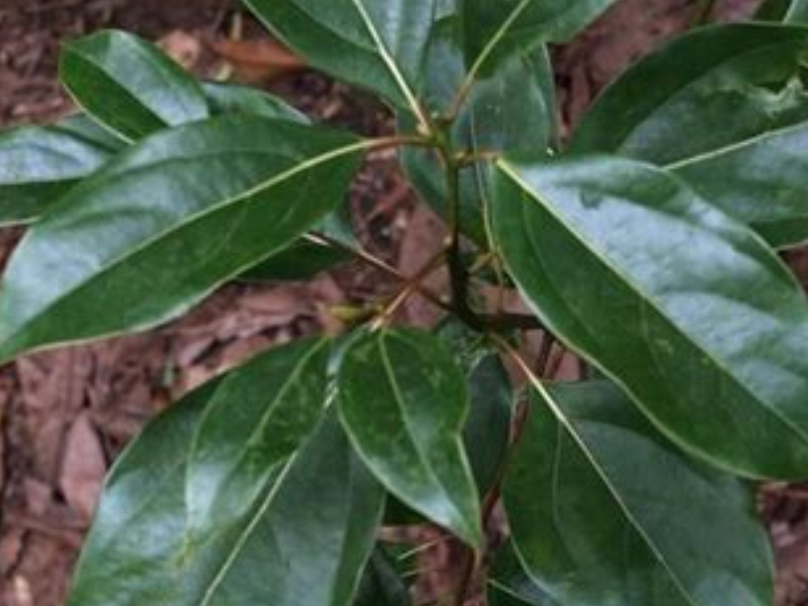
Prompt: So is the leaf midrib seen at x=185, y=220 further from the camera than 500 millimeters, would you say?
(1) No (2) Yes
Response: 2

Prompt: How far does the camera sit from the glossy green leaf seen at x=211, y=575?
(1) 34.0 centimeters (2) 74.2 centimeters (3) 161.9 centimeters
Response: 2

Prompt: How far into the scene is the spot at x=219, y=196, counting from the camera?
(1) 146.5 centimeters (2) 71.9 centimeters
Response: 2

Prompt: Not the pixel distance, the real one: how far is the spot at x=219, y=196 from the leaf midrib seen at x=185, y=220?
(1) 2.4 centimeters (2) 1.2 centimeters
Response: 2

